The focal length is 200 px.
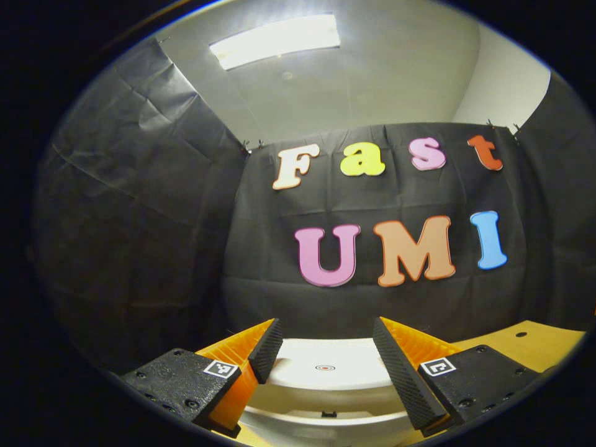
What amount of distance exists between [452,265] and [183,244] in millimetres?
1120

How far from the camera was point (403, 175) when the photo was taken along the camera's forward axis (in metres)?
0.815

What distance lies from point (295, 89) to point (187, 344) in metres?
2.300

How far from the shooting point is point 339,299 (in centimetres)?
76.6

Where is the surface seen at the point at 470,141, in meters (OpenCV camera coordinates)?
(0.928, -0.536, 0.672)

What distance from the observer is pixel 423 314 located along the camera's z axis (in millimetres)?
584

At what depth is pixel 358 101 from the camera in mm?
1590

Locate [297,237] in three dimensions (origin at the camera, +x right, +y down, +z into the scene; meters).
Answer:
(-0.002, 0.075, 0.930)

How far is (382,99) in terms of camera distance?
59.22 inches

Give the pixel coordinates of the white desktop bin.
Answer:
[327, 379]

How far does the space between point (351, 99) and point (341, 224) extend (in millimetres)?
1641

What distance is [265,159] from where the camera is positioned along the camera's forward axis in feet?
3.878

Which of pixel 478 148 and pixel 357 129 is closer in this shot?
pixel 478 148

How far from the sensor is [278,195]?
104.7 cm

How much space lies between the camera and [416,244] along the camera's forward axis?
692 mm

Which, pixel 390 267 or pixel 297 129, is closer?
pixel 390 267

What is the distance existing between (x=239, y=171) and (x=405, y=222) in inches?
40.62

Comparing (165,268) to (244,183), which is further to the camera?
(244,183)
